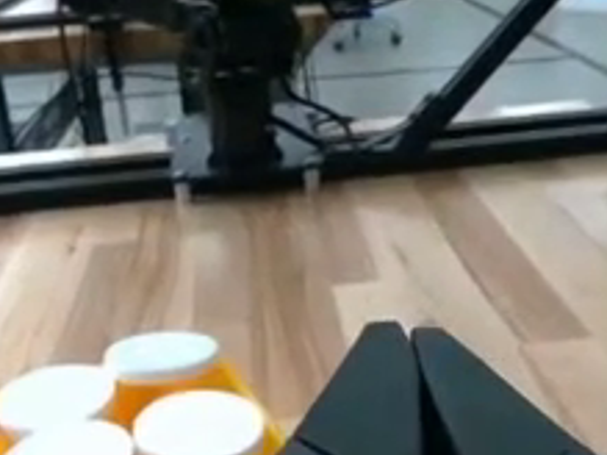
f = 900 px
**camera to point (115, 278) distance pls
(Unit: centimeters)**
62.8

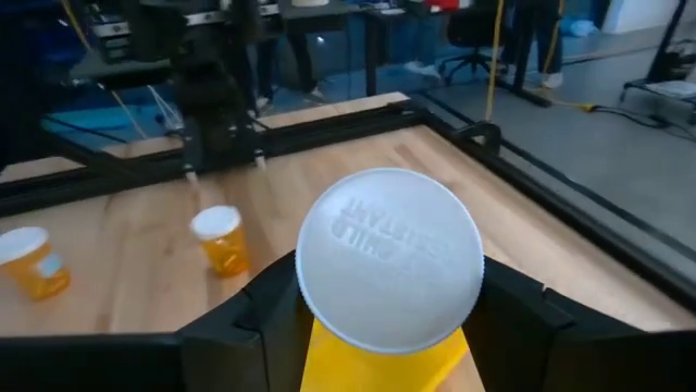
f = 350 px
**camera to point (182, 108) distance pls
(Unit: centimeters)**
51.2

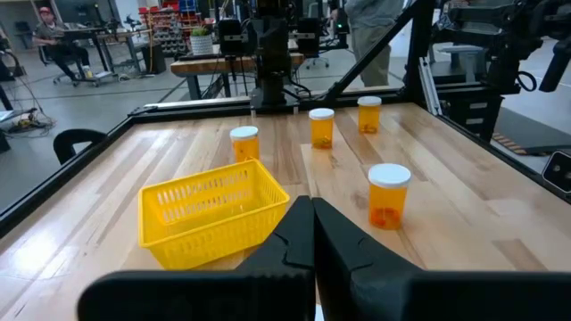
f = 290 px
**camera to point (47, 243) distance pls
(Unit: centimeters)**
36.8

